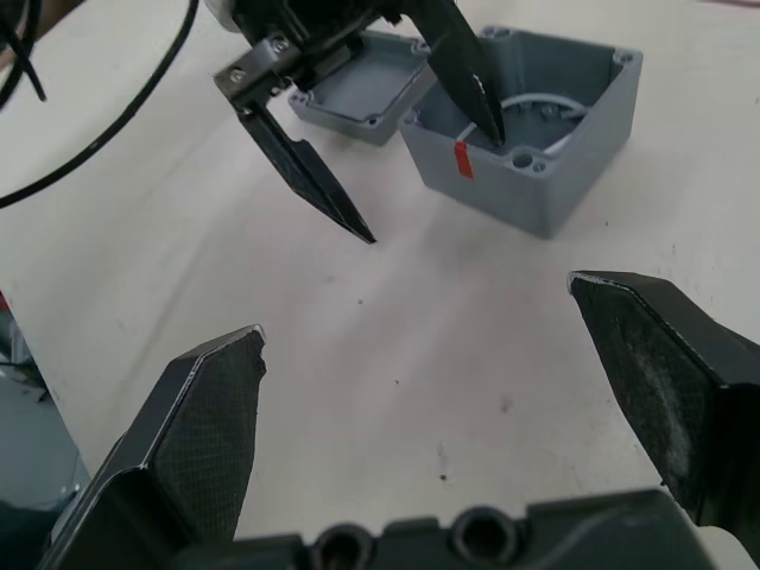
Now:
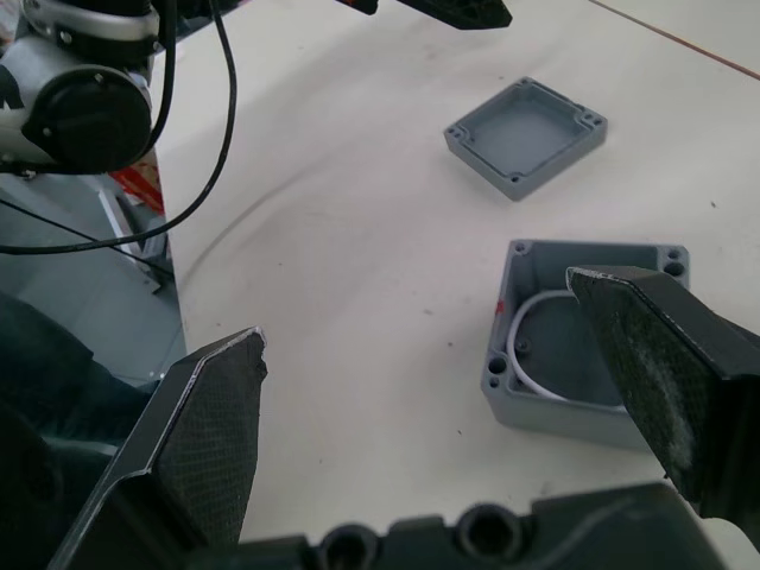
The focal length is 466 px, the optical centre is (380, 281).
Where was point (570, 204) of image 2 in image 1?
hidden
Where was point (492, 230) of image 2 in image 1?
[369, 180]
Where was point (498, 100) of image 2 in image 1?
hidden
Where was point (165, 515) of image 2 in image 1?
on the gripper
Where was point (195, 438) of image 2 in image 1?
on the gripper
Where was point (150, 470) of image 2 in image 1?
on the gripper
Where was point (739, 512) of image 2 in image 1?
on the gripper
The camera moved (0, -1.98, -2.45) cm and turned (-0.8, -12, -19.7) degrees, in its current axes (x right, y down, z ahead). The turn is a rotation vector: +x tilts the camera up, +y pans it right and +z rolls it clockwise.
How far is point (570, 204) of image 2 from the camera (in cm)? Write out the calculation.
Same point in image 1: hidden, so can't triangulate
Depth by eye ≈ 28.1 cm
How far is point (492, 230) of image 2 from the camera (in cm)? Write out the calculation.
Same point in image 1: (369, 180)
Lens distortion: small
With the camera's turn undone = (369, 180) rotated by (0.8, 12, 19.7) degrees = (503, 190)
Shift in y = 190 - 230 = -40 px
Pixels from centre = 190 - 281 = -91 px
Depth = (focal length * move down - pixels from centre * move ahead) / shift = (466 * (-1.98) - (-91) * (-2.45)) / (-40) = (-922.68 - 222.95) / (-40) = -1145.63 / (-40) = 28.6 cm
